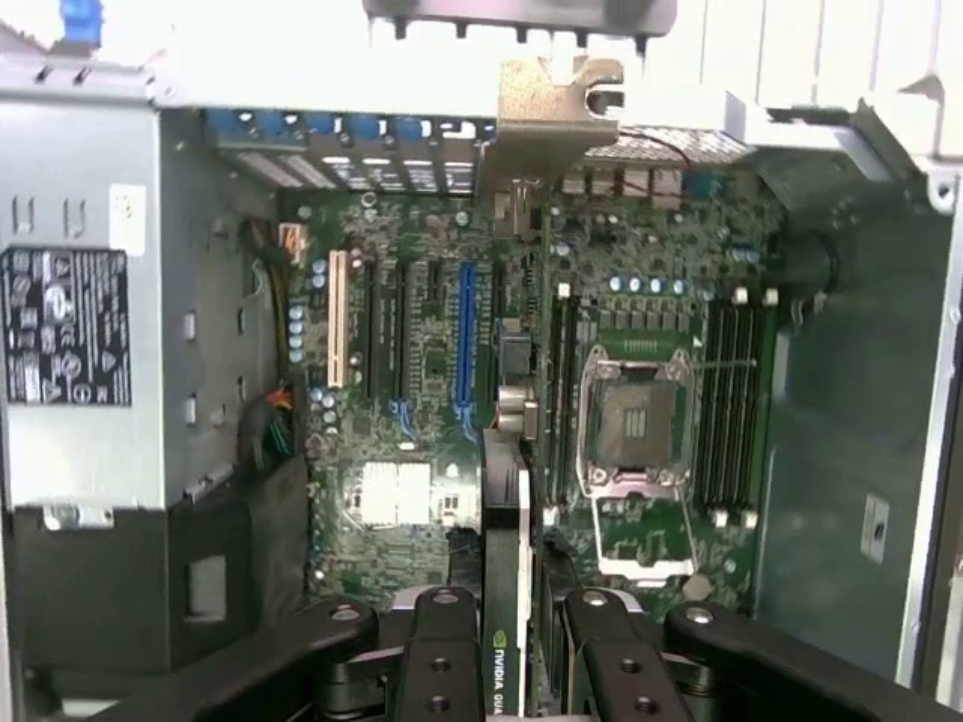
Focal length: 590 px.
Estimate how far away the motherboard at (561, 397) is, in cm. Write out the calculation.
True span ≈ 30.5 cm
Edge pixels: (308, 413), (766, 385)
Span in pixels = sqrt((766 - 308)^2 + (413 - 385)^2) = 459 px
Depth = focal length * true span / span in pixels = 590 * 30.5 / 459 = 39.2 cm
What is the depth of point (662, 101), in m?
0.231
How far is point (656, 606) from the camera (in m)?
0.409
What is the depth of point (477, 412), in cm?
39.1
